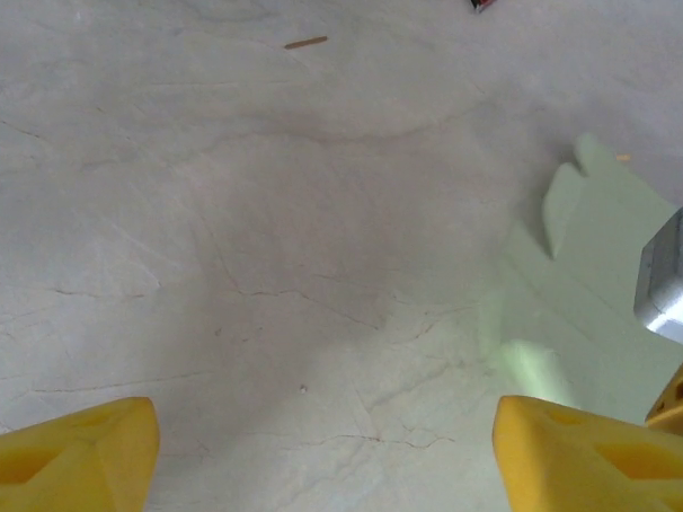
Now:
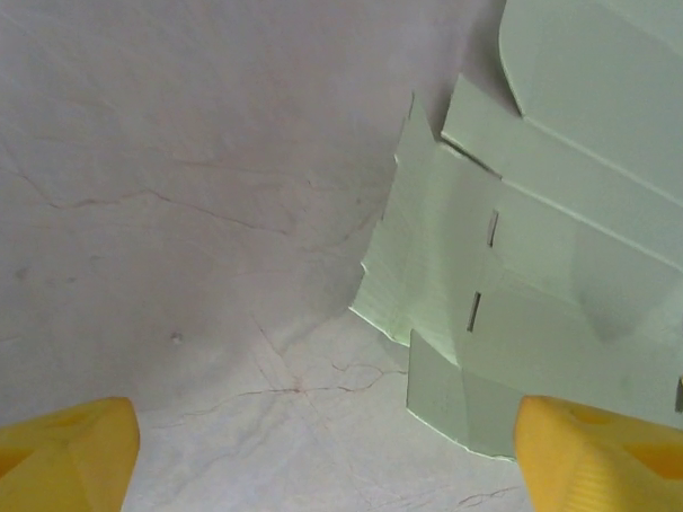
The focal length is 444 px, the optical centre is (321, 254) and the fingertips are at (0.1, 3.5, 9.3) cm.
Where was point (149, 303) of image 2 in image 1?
[289, 363]
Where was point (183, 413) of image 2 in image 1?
[302, 441]
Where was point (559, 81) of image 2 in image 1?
[582, 237]
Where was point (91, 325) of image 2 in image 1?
[253, 372]
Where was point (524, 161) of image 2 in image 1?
[553, 292]
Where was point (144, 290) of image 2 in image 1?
[287, 354]
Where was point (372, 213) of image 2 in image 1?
[435, 322]
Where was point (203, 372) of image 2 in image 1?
[317, 415]
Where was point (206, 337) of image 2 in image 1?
[322, 391]
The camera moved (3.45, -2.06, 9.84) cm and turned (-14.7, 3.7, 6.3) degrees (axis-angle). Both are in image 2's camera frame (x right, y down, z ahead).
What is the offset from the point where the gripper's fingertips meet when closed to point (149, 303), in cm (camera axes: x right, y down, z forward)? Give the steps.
In image 1: (289, 363)
Lens distortion: small
Without the rotation = (289, 363) rotated by (14.7, -3.7, -6.3) degrees = (267, 252)
Parallax in x = 267 - 149 = 118 px
Pixels from centre = 267 - 321 = -54 px
Depth = (focal length * move right - pixels from centre * move ahead) / parallax = (444 * 3.45 - (-54) * 9.84) / 118 = (1531.8 - (-531.36)) / 118 = 2063.16 / 118 = 17.5 cm
Right of the camera = (x - centre x) * depth / focal length = (149 - 321) * 17.5 / 444 = -6.8 cm
Down from the camera = (y - centre y) * depth / focal length = (303 - 254) * 17.5 / 444 = 1.9 cm
Offset = (right, down, depth) - fingertips = (-6.8, 1.9, 17.5) - (0.1, 3.5, 9.3) = (-6.9, -1.6, 8.2) cm
Would the fingertips close on that exact spot? no
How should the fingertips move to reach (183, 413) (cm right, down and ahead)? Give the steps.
In image 1: (302, 441)
Lens distortion: small
Without the rotation = (302, 441) rotated by (14.7, -3.7, -6.3) degrees = (289, 320)
Parallax in x = 289 - 183 = 106 px
Pixels from centre = 289 - 321 = -32 px
Depth = (focal length * move right - pixels from centre * move ahead) / parallax = (444 * 3.45 - (-32) * 9.84) / 106 = (1531.8 - (-314.88)) / 106 = 1846.68 / 106 = 17.4 cm
Right of the camera = (x - centre x) * depth / focal length = (183 - 321) * 17.4 / 444 = -5.4 cm
Down from the camera = (y - centre y) * depth / focal length = (413 - 254) * 17.4 / 444 = 6.2 cm
Offset = (right, down, depth) - fingertips = (-5.4, 6.2, 17.4) - (0.1, 3.5, 9.3) = (-5.5, 2.7, 8.1) cm
Would the fingertips close on that exact spot? no
